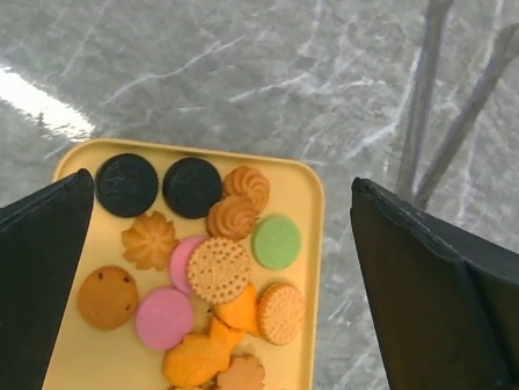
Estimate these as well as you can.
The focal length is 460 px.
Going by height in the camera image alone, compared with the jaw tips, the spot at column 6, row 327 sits lower.
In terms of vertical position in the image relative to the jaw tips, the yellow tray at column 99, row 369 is further down.
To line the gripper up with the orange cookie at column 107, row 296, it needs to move 9 centimeters to the left.
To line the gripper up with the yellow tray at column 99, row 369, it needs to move 9 centimeters to the left.
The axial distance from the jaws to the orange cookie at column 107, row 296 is 3 centimeters.
